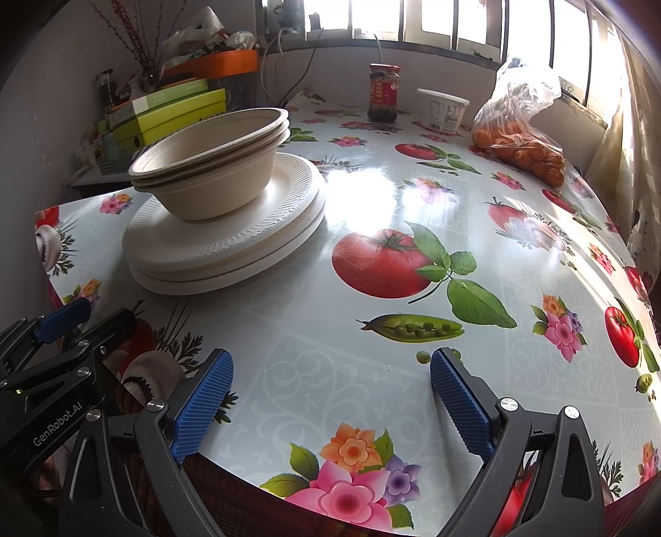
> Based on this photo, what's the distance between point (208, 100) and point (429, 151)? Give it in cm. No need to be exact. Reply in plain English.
The estimated distance from point (429, 151) to point (208, 100) is 54 cm.
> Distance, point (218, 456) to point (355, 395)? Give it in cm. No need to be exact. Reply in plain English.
The distance separating point (218, 456) and point (355, 395) is roughly 7 cm.
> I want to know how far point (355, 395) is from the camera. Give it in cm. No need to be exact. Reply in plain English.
The z-distance from the camera to point (355, 395) is 11 cm.
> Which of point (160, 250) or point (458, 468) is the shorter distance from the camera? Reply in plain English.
Between point (458, 468) and point (160, 250), the nearer to the camera turns out to be point (458, 468).
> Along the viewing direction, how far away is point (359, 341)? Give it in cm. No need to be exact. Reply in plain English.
Seen from the camera, point (359, 341) lies at a depth of 13 cm.
